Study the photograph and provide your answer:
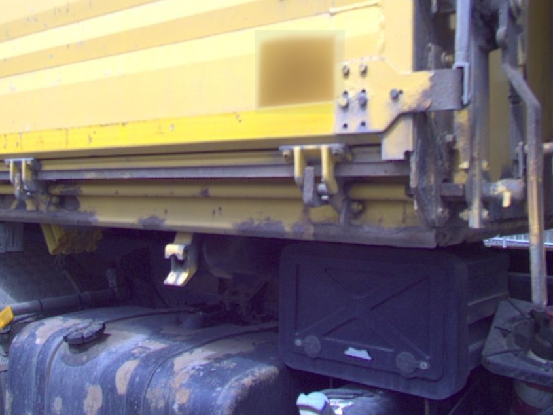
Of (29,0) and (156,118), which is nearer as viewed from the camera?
(29,0)

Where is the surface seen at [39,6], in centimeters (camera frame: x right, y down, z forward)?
(-57, -47, 151)

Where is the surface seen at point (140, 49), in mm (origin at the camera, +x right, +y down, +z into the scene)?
(-388, -437, 1811)

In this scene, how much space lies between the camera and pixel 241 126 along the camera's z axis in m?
1.71

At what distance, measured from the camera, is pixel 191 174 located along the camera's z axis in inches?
57.8

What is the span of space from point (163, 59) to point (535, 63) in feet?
3.12

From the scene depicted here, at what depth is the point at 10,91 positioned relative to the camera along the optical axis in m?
1.89

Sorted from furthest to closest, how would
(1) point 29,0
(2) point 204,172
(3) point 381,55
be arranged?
(1) point 29,0
(2) point 204,172
(3) point 381,55

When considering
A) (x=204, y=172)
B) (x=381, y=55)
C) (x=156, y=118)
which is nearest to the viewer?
(x=381, y=55)

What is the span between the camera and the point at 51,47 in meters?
1.85

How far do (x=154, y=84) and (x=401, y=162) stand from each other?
3.01 feet

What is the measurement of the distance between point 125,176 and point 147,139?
117mm

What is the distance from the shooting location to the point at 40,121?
1.85m

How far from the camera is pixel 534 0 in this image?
1.29 m

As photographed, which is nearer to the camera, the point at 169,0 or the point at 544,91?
the point at 544,91

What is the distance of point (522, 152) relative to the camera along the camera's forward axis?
1.27 m

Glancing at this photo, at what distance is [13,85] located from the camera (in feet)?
6.29

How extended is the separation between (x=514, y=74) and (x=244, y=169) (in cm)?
56

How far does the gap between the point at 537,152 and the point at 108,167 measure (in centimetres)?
90

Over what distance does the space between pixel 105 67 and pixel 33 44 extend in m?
0.25

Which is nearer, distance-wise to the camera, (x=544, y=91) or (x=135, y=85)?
(x=544, y=91)

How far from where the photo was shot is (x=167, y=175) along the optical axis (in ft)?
4.89

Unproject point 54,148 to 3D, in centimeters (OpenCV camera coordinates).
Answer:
(-55, -14, 158)
